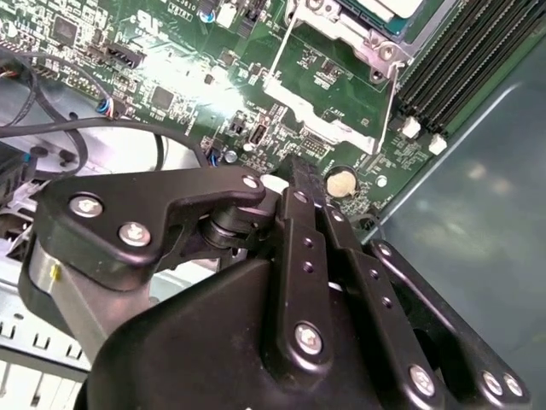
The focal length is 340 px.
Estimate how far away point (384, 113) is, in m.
0.193
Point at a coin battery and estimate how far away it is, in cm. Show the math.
Position in the image: (341, 181)
Opposite edges: (335, 167), (346, 197)
Apparent span = √((346 - 335)² + (197 - 167)²) = 32 px
Physical span ≈ 2.2 cm
Depth = focal length × physical span / apparent span = 340 × 2.2 / 32 = 23.4 cm
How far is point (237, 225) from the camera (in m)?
0.115
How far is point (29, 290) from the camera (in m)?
0.080
